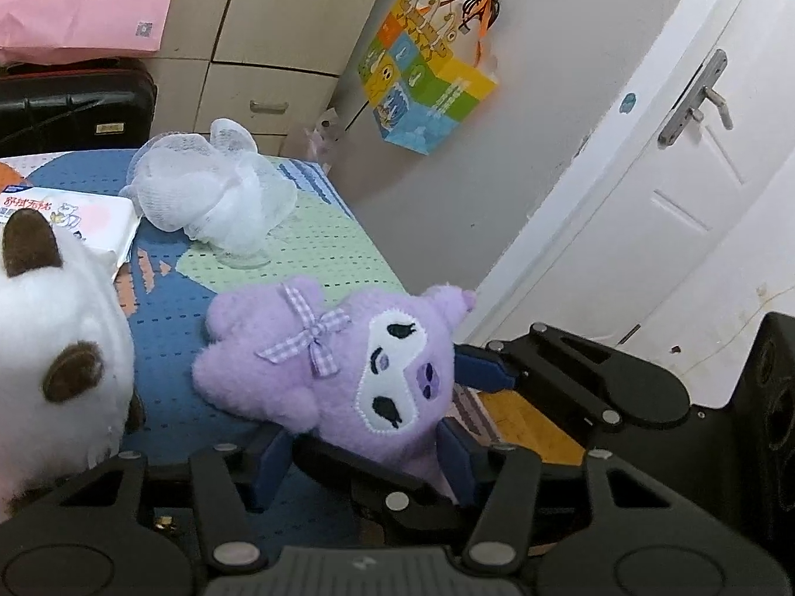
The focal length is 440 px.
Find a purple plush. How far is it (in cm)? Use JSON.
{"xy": [364, 372], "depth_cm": 15.4}
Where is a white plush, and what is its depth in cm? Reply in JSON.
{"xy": [4, 330], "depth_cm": 8.3}
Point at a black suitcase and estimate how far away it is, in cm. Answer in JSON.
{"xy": [98, 103], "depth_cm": 52.4}
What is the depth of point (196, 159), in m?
0.18
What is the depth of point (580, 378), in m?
0.17
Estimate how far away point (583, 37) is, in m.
0.48
